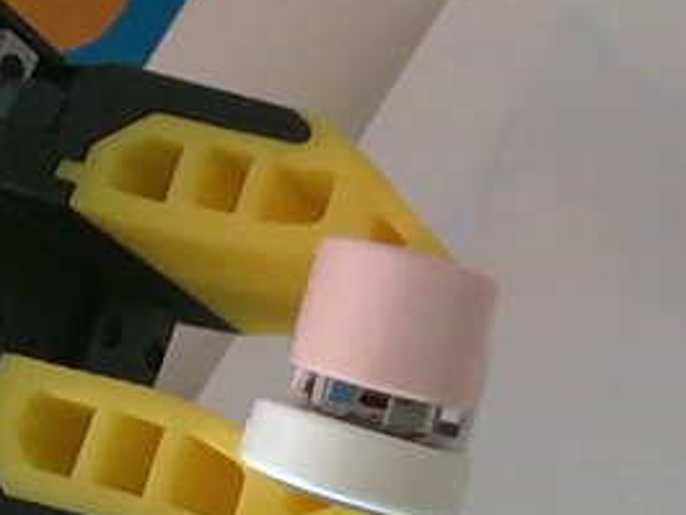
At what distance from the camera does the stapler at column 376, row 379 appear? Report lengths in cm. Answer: 10.7 centimeters
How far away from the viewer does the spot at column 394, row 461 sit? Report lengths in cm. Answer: 10.6 centimeters
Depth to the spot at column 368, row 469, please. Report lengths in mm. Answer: 105 millimeters
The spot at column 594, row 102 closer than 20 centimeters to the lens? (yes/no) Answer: no
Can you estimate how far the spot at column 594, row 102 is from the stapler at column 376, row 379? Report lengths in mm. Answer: 391 millimeters
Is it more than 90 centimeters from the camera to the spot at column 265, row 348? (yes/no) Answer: no
